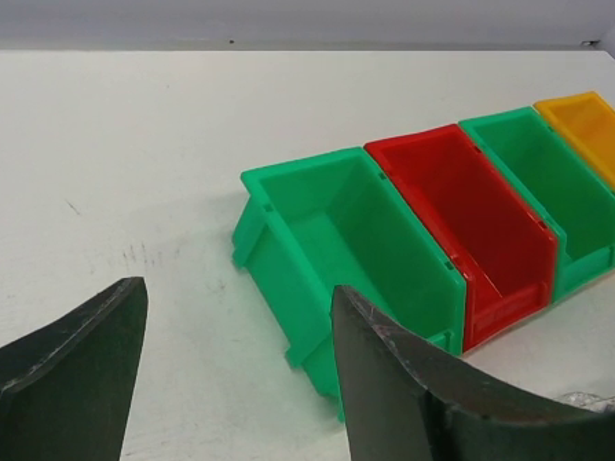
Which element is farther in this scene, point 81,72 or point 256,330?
point 81,72

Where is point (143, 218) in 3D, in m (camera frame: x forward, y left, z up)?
(0.430, 0.133, 0.010)

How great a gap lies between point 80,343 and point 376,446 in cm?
5.6

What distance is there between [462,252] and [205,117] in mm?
282

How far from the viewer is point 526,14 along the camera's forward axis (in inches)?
33.27

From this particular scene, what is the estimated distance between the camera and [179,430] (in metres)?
0.347

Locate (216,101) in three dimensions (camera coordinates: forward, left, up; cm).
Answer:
(54.1, 9.2, 13.1)

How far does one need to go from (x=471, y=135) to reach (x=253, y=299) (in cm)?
25.9

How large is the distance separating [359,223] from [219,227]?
0.393 feet

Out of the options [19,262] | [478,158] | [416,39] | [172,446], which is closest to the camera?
[172,446]

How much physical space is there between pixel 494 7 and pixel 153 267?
0.651m

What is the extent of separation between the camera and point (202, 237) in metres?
0.441

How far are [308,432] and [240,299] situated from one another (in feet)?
0.364

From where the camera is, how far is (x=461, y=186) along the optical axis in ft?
1.736

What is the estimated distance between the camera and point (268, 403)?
0.381m

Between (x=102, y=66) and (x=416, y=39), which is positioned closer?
(x=102, y=66)

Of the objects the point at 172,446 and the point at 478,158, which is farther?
the point at 478,158

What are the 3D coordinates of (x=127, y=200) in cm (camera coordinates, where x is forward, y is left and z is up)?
(43.4, 14.9, 2.5)

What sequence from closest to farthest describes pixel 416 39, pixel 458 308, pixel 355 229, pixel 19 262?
pixel 19 262 → pixel 458 308 → pixel 355 229 → pixel 416 39

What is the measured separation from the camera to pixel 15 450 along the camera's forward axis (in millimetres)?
69

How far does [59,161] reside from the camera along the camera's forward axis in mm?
431

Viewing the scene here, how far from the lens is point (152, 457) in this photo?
0.331 m

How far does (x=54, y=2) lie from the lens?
1.653 ft
